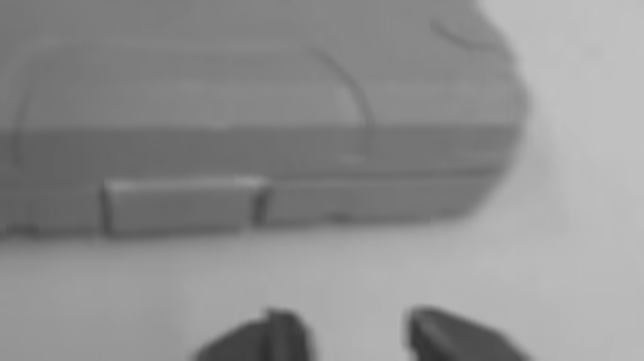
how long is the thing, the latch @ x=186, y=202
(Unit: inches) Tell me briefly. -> My estimate is 1.4 inches.
